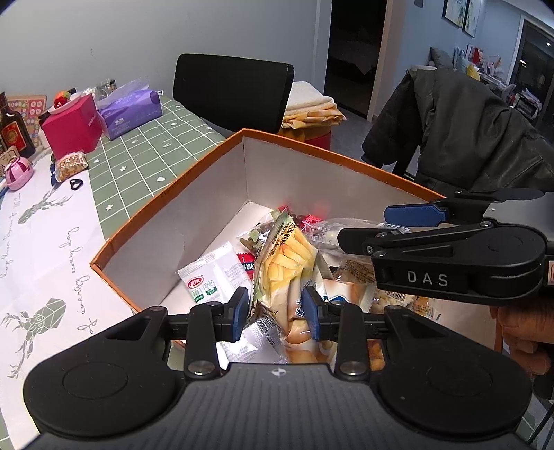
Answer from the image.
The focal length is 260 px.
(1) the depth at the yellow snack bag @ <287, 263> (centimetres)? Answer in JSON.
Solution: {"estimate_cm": 15.2}
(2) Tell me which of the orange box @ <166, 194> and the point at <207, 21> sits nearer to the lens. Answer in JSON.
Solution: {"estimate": "orange box @ <166, 194>"}
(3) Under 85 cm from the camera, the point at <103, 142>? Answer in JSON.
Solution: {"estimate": true}
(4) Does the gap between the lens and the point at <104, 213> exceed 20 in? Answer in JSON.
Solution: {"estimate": false}
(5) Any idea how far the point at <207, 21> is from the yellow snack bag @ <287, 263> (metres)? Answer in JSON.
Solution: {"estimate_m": 0.946}
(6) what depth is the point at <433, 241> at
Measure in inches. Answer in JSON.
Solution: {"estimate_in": 4.1}
